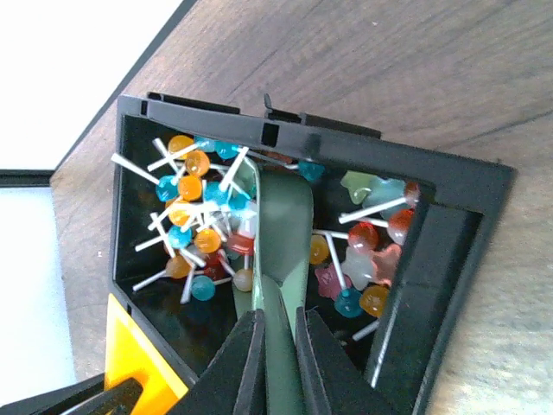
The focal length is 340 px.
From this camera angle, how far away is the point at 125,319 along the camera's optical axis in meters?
0.197

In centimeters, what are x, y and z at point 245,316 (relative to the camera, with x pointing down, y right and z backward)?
(2.8, -0.7, -8.7)

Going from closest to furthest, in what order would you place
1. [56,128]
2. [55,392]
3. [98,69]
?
[55,392]
[98,69]
[56,128]

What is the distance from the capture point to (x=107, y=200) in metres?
0.424

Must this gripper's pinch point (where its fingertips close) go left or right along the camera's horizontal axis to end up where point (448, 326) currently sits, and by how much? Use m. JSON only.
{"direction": "right", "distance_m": 0.048}

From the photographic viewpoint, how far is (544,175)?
0.119 metres

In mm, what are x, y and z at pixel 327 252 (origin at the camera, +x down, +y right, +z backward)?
(23, 27, -172)

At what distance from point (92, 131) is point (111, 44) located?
0.497ft

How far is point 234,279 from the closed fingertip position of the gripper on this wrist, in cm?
10.5

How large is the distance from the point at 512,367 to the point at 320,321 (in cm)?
10.0

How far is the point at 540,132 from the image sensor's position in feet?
0.392

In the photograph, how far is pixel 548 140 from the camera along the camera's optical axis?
4.64 inches

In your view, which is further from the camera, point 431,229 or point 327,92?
point 327,92

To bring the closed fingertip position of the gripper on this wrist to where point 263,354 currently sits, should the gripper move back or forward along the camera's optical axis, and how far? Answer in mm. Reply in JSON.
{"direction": "back", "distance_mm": 21}

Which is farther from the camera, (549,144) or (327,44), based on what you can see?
(327,44)

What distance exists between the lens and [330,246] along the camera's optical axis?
172 millimetres

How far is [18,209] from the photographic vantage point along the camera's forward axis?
2.061 ft

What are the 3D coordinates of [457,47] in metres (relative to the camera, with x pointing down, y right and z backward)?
(-0.065, 0.075, -0.136)

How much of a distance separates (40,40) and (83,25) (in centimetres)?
4.7

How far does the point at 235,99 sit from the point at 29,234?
0.602 metres

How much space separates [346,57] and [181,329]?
0.166 meters

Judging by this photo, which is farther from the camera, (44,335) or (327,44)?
(44,335)

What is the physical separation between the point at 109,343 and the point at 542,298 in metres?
0.236

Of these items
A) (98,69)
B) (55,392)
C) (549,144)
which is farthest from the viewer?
(98,69)

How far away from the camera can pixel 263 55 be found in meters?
0.214

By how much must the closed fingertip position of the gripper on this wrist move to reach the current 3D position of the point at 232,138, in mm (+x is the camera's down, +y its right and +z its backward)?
(-58, -16, -23)

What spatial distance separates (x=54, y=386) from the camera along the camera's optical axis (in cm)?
60.4
